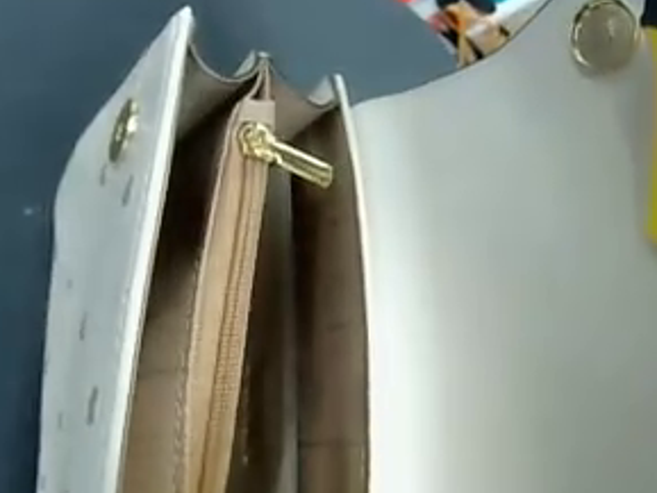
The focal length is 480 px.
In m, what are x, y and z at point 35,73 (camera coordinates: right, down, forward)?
(-0.142, -0.099, 0.206)

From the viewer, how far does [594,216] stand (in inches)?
3.89

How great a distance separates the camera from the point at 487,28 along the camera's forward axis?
309.8 cm

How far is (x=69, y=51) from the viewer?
225 mm

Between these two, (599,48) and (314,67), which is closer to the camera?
(599,48)

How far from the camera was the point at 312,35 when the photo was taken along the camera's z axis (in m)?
0.402

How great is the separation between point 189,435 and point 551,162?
10.4 centimetres

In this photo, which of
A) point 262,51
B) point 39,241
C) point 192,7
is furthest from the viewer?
point 262,51

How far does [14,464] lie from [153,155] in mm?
134

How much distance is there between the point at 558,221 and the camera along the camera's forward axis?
4.22 inches

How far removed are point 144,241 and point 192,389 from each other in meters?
0.032

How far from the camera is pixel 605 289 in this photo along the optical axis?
95 millimetres

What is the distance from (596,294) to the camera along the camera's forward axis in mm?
96

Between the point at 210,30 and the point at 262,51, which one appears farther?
the point at 262,51

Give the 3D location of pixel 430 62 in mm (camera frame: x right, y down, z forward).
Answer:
(135, -241, 582)

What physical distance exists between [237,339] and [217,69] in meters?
0.245

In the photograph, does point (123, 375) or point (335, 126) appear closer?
point (123, 375)

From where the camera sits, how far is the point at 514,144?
119 millimetres

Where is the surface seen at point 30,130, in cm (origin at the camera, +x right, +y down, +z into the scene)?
(-13.6, -6.4, 19.5)

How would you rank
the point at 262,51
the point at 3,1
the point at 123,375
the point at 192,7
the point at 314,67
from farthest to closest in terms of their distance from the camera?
1. the point at 314,67
2. the point at 262,51
3. the point at 192,7
4. the point at 3,1
5. the point at 123,375

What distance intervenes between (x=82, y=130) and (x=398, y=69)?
0.370 m

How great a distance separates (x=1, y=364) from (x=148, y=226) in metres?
0.117

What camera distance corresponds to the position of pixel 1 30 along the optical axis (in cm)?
19.9
